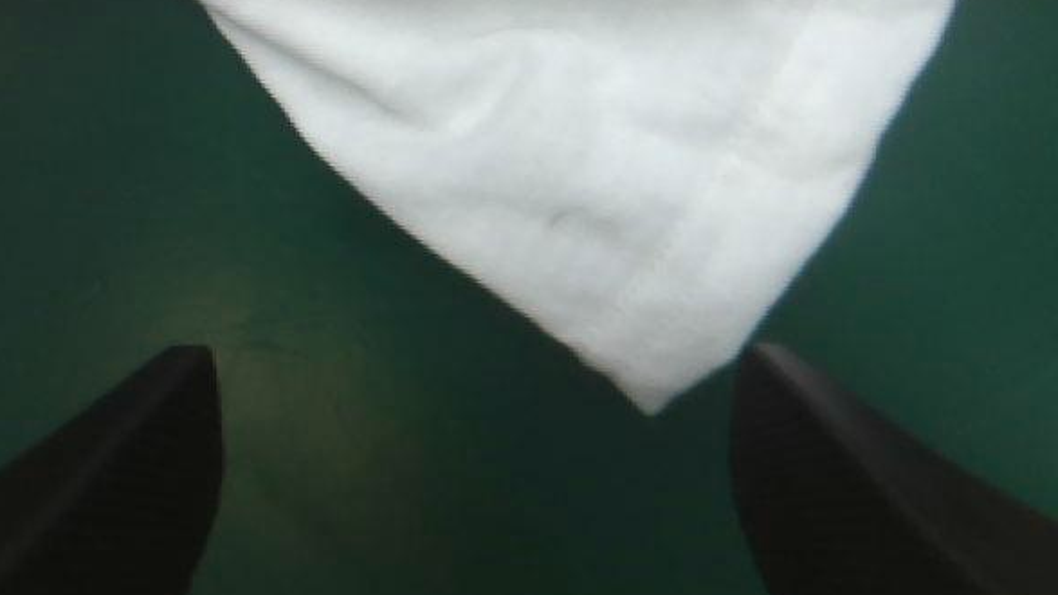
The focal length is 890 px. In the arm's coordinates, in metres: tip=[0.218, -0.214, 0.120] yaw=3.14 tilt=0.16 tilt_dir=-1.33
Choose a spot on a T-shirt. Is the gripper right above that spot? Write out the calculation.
T-shirt: pixel (628, 238)
Going straight down, the gripper lands at: (490, 310)
Gap right in the picture ≈ 0.023 m
Gap up in the picture ≈ 0.016 m
Picture right, in the arm's axes = (cos(yaw), sin(yaw)) = (cos(3.14), sin(3.14)) = (-1.000, 0.002)
Picture up, in the arm's axes = (-sin(yaw), cos(yaw)) = (-0.002, -1.000)
Move = gap right · picture right + gap up · picture up = 0.023 · (-1.000, 0.002) + 0.016 · (-0.002, -1.000) = (-0.023, -0.016) m
New position = tip + move = (0.218, -0.214) + (-0.023, -0.016) = (0.195, -0.230) m
Length of the move = √((-0.023)² + (-0.016)²) = 0.028 m
Lined up (within 0.02 m)? 0.028 ≥ 0.02, so no
